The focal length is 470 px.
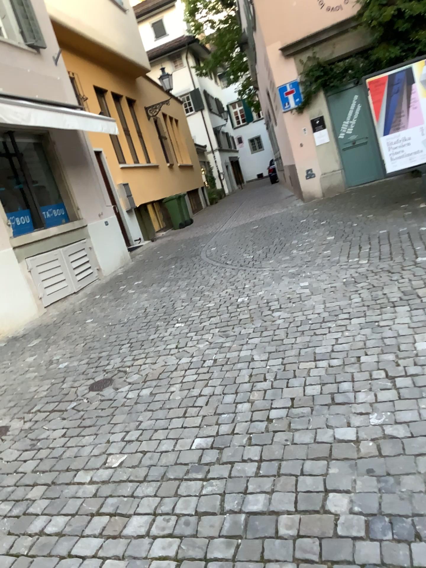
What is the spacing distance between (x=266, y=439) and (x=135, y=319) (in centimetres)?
283

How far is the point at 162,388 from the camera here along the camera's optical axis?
320 centimetres

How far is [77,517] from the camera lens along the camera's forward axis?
2104 millimetres

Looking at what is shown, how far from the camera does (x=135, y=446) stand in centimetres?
257

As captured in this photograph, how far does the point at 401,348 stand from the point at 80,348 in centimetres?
291

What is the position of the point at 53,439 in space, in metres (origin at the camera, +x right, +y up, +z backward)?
(-0.97, -0.99, -2.90)

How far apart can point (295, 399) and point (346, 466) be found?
2.11 feet

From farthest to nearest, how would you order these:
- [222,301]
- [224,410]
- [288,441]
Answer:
[222,301], [224,410], [288,441]

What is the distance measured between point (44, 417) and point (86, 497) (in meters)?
1.17

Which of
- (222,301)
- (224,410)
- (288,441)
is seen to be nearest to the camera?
(288,441)

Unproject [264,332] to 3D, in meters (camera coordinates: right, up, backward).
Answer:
(0.41, -0.43, -3.69)

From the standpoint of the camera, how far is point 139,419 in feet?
9.34

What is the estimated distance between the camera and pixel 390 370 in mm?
2660

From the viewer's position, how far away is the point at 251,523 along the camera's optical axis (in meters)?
1.79

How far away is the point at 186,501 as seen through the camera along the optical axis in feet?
6.65

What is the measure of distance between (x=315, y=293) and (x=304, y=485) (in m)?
2.54

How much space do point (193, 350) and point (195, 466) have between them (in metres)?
1.47

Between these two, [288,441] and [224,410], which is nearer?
[288,441]

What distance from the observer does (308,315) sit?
3812mm

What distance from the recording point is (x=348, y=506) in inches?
69.9

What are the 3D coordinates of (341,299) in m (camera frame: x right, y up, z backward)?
(1.09, -0.18, -3.95)
